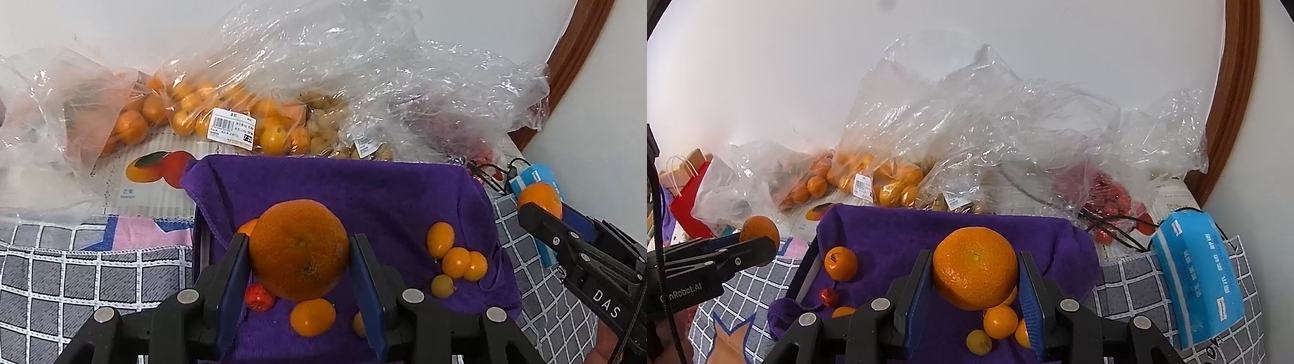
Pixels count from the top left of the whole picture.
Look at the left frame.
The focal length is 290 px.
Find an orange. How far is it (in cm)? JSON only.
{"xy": [299, 250], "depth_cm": 10.2}
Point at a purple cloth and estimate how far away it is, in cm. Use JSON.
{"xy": [351, 189], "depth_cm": 31.2}
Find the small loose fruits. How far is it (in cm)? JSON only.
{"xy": [457, 259], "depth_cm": 24.9}
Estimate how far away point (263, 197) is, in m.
0.283
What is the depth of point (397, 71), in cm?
29.7
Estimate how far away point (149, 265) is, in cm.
22.0
